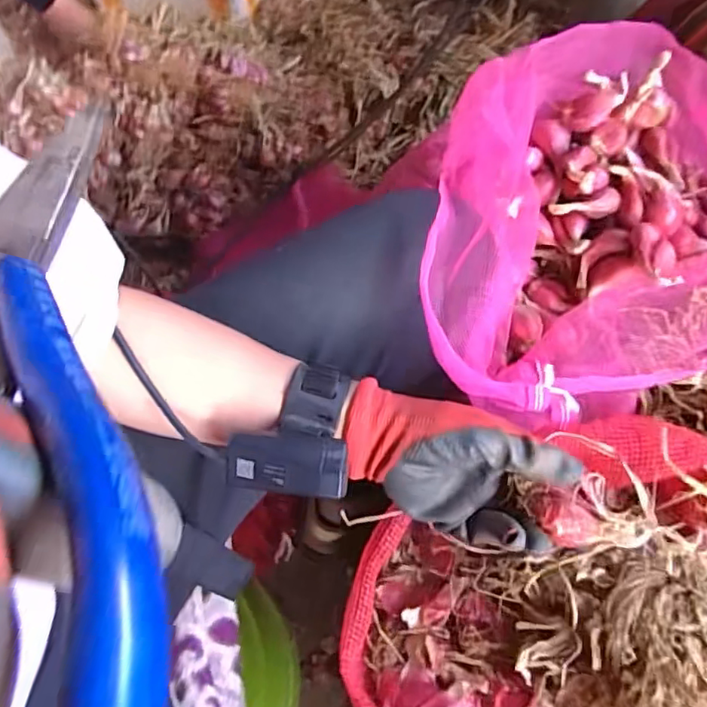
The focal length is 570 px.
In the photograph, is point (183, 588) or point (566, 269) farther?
point (566, 269)

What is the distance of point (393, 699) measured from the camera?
408mm

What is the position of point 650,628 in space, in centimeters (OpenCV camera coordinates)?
(18.1, 16.7, 35.3)

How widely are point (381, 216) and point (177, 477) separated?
241 mm

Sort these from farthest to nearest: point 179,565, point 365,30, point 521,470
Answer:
point 365,30 → point 179,565 → point 521,470

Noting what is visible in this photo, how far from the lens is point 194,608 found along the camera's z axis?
0.466m

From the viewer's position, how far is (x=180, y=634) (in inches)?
17.78

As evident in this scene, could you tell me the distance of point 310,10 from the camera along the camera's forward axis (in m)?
1.353

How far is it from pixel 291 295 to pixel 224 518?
173 mm

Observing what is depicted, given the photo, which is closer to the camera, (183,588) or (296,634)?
(183,588)

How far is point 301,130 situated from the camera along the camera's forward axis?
957 mm

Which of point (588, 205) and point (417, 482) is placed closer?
point (417, 482)

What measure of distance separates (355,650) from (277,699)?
296mm

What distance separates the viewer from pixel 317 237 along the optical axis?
1.423ft

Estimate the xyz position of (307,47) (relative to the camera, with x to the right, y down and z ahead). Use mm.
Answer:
(-94, -623, 1144)

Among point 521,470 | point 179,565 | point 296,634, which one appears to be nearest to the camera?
point 521,470

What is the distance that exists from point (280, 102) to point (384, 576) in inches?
30.59

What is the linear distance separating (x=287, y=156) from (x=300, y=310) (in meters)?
0.613

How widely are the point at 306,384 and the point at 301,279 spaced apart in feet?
0.311

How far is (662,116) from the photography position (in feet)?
1.652

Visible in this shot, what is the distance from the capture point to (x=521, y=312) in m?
0.497

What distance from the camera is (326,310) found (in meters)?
0.407

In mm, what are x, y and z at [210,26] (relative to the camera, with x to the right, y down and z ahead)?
(-265, -609, 1045)
